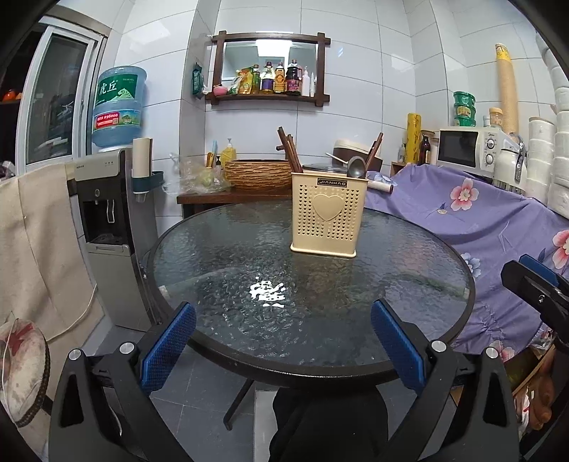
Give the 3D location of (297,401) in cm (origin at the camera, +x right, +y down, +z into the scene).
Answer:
(2.1, 25.1, 26.8)

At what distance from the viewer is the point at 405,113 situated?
4.002 ft

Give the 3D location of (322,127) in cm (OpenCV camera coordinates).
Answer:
(25.1, -72.5, 126.7)

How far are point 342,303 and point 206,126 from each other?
1.375 metres

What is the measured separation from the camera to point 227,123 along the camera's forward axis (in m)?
1.225

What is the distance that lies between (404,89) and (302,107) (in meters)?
0.820

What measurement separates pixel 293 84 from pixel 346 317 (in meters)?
1.275

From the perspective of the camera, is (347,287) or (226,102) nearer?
(347,287)

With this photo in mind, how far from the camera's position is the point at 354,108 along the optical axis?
47.93 inches

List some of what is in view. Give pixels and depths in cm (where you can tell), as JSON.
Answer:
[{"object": "microwave", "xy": [466, 147]}, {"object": "round glass table", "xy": [249, 319]}, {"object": "woven basket", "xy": [260, 172], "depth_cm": 95.0}, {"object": "cream perforated utensil holder", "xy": [326, 213], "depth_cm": 39.7}, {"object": "water dispenser", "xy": [111, 220]}, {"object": "beige cloth", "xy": [32, 249]}]

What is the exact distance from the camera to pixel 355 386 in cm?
17.9

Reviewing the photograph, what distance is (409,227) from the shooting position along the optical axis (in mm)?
637

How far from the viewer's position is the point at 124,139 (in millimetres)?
704

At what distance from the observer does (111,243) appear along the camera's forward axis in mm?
766

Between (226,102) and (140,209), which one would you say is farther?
(226,102)

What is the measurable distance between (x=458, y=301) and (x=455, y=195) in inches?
29.43

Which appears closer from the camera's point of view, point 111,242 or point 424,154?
point 111,242

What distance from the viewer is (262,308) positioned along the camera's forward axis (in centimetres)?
28.1
